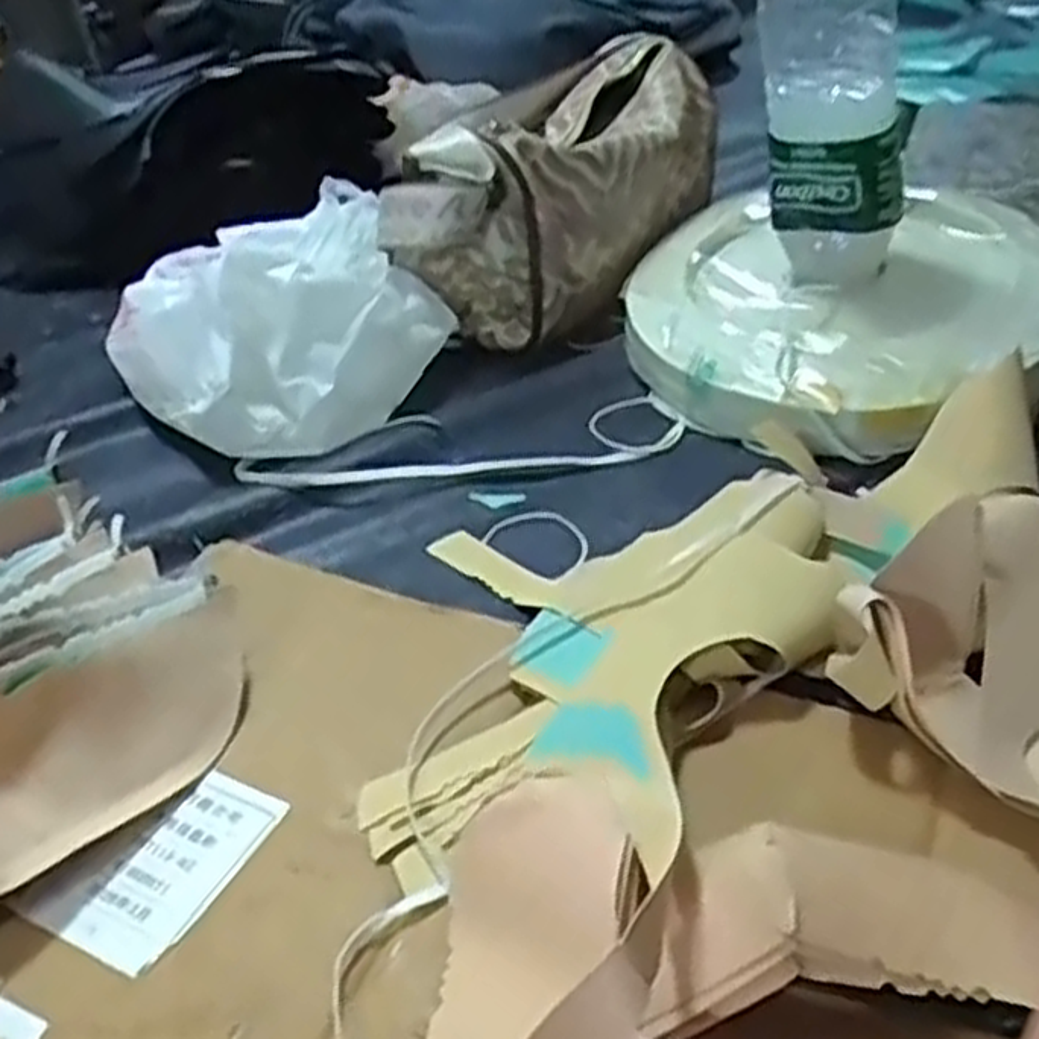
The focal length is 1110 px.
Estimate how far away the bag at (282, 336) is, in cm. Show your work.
Opposite edges: (142, 407), (415, 276)
True size ≈ 17.5 cm
Size in pixels = √((415 − 142)² + (407 − 276)²) = 303 px
Distance from the camera = focal length × true size / size in pixels = 1110 × 17.5 / 303 = 64.1 cm
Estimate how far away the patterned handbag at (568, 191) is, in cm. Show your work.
Opposite edges: (381, 191), (711, 191)
True size ≈ 20.8 cm
Size in pixels = 711 − 381 = 330 px
Distance from the camera = focal length × true size / size in pixels = 1110 × 20.8 / 330 = 70.0 cm
